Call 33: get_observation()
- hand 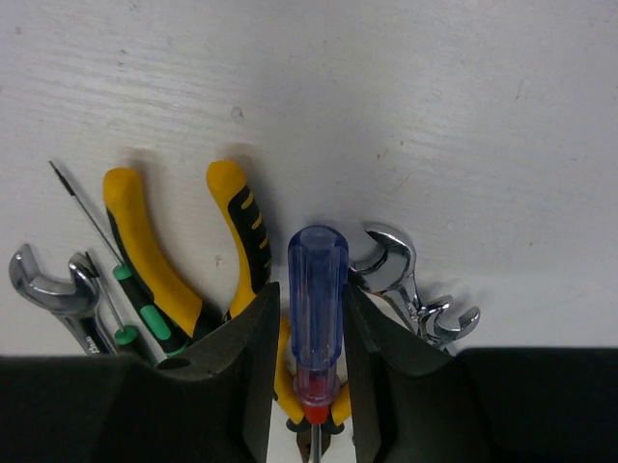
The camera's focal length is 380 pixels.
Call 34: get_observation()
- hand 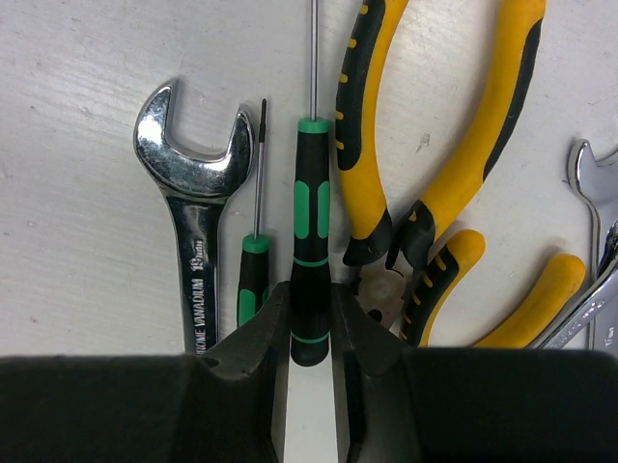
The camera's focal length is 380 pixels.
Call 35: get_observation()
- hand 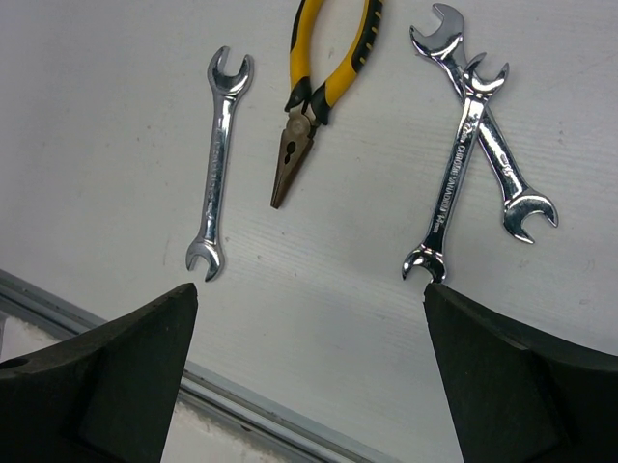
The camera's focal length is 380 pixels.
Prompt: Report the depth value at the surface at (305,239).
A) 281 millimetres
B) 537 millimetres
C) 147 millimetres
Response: A

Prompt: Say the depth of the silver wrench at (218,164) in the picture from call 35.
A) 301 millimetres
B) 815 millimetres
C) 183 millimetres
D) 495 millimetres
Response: A

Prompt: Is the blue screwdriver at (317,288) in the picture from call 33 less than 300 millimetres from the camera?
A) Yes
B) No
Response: A

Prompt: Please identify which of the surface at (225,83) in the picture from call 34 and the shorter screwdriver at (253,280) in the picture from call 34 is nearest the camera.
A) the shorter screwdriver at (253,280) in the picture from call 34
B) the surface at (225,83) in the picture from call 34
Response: B

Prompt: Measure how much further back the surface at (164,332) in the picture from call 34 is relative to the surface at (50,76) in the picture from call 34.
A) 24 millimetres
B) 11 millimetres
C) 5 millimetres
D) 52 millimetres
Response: D

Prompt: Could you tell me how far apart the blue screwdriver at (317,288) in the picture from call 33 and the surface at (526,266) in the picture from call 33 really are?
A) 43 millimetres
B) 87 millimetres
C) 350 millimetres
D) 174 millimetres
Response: B

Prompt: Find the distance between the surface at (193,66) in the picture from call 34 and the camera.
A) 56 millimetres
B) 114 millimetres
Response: B

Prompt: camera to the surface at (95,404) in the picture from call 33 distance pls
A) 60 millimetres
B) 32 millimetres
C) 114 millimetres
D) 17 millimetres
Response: B

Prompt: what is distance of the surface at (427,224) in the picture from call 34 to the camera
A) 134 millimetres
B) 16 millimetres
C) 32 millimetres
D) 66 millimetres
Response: A

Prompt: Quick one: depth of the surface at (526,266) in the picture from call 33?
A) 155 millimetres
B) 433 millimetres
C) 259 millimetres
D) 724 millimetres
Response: A

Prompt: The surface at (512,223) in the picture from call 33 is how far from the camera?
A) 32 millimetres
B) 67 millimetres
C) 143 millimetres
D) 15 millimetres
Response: C

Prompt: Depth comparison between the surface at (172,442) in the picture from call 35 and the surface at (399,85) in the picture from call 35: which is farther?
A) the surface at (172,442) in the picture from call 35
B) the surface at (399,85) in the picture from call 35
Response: A

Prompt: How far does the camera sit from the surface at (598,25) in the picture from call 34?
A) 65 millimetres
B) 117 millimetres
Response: B

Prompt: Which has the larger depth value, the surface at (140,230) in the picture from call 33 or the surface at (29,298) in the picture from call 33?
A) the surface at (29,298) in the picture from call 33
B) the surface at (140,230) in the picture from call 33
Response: A

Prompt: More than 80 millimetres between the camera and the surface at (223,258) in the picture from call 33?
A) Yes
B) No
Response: A

